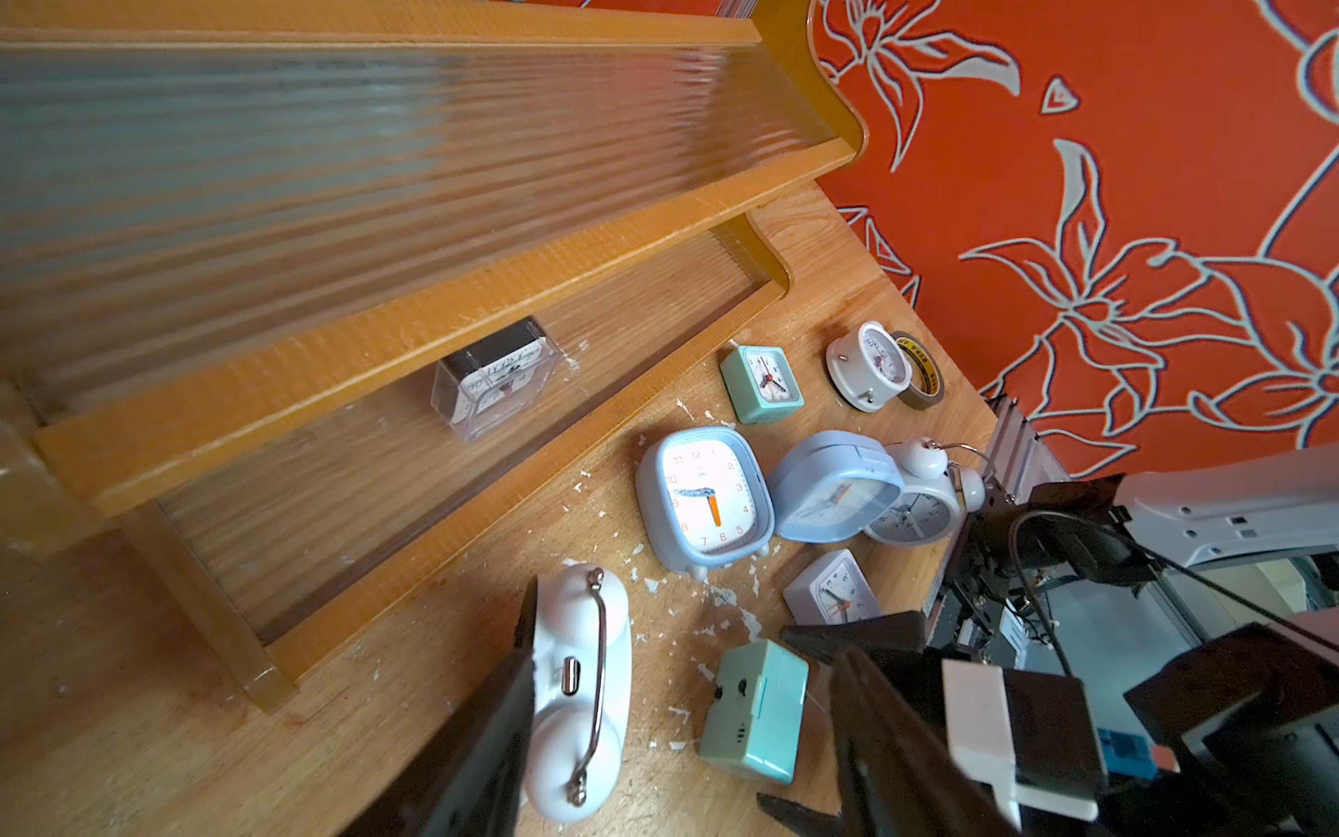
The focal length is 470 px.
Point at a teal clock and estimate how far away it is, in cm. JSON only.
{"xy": [755, 370], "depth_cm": 42.2}
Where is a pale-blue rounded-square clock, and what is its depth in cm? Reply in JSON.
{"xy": [704, 498], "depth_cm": 33.5}
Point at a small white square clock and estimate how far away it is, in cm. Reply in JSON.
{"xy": [830, 597], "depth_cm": 35.5}
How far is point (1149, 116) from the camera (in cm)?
54.7
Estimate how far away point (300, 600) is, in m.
0.222
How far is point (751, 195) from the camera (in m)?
0.281
